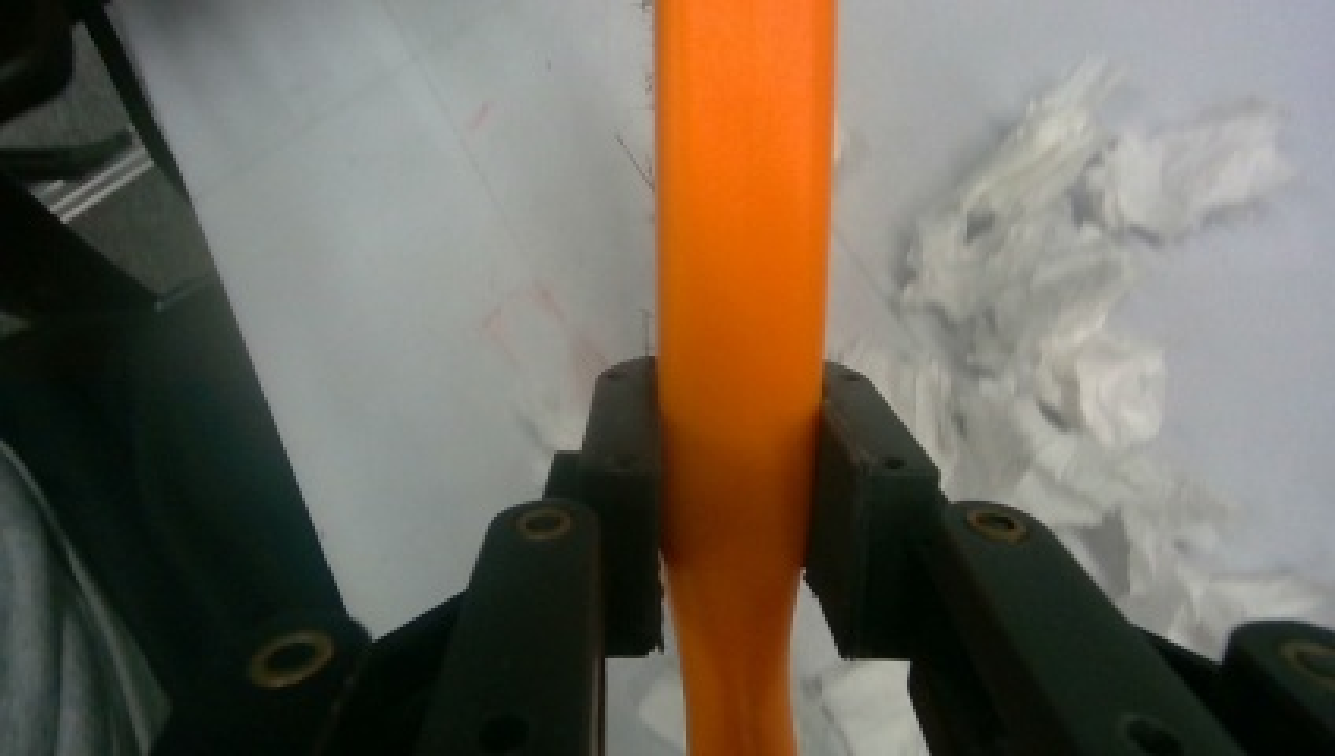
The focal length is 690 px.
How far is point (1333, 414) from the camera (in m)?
0.184
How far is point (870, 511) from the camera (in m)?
0.075
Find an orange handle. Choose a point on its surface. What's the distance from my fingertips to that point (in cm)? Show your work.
Where the fingertips would meet: pixel (720, 417), depth ≈ 11.2 cm
Orange handle: pixel (744, 83), depth ≈ 8.0 cm
Forward = object depth - fingertip depth = 8.0 - 11.2 = -3.2 cm
Right of the fingertips ≈ 0.0 cm
Down from the fingertips ≈ -4.1 cm
Distance = sqrt(forward^2 + right^2 + down^2) = sqrt((-3.2)^2 + 0.0^2 + (-4.1)^2) = 5.2 cm
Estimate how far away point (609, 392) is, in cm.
9.8
